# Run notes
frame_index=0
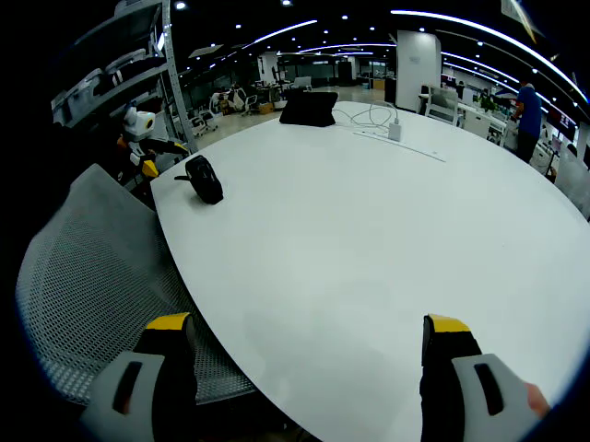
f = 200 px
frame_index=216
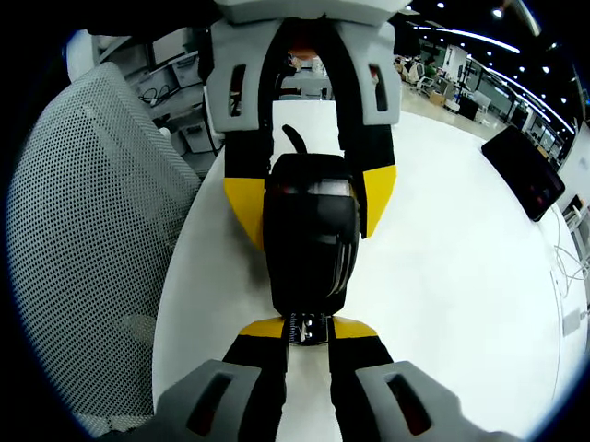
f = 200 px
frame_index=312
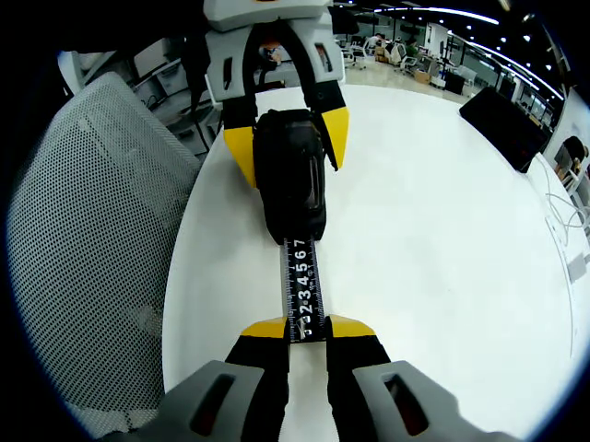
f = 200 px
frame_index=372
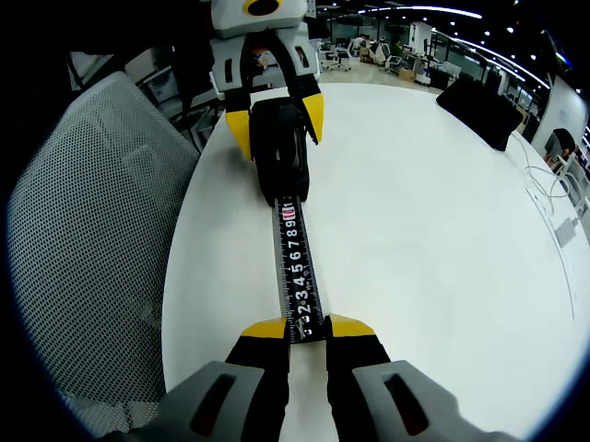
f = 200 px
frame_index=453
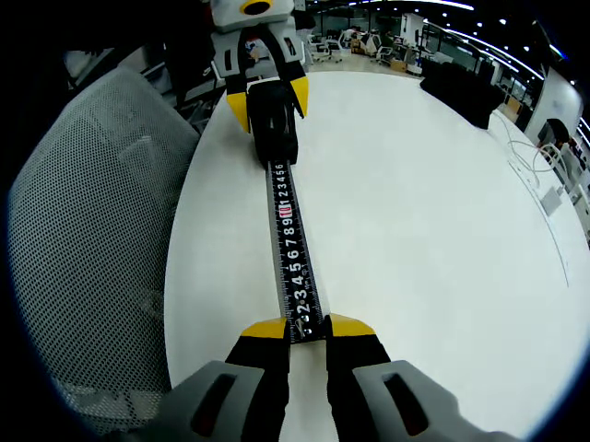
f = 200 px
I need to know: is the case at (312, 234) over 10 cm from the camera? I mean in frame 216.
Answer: no
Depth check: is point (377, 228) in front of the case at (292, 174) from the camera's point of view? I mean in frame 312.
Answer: no
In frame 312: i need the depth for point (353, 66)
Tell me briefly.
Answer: Close to 303.2 cm.
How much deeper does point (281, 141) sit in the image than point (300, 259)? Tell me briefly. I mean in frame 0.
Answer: I'd say 32.5 cm.
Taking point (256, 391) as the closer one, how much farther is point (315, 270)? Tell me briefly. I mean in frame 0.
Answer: by 9.7 cm
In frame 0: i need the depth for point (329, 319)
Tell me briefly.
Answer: That's 18.7 cm.
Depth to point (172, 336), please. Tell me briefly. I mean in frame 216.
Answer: Roughly 11.2 cm.
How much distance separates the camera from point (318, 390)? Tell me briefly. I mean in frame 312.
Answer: The camera is 9.8 cm from point (318, 390).
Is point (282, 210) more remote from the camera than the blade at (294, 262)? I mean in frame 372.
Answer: yes
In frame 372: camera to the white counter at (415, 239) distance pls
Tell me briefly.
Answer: Roughly 15.7 cm from the viewpoint.
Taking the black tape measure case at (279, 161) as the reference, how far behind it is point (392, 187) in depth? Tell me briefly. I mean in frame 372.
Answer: Close to 4.1 cm.
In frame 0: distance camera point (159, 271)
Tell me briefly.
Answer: Looks like 24.2 cm.
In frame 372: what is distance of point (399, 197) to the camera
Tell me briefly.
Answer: Around 18.6 cm.
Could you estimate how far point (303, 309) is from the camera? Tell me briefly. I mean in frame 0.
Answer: The depth is 19.9 cm.
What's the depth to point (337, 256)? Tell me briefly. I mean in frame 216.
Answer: Around 8.3 cm.
